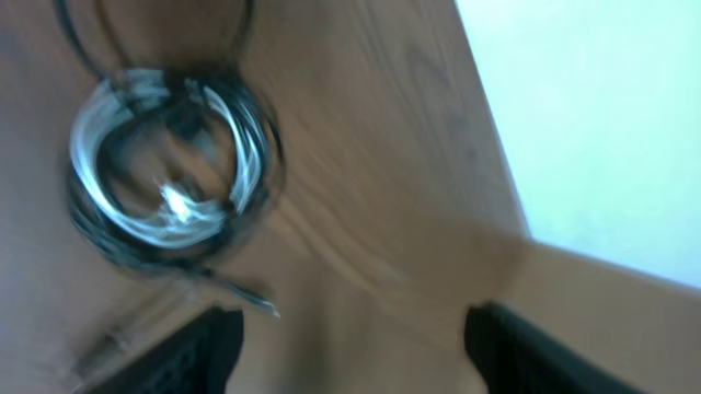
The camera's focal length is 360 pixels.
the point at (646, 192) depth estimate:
55.0cm
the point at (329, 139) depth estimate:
34.1cm
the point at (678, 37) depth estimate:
34.1cm
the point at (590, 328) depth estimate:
75.7cm
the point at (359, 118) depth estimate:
36.2cm
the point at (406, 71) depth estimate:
39.5cm
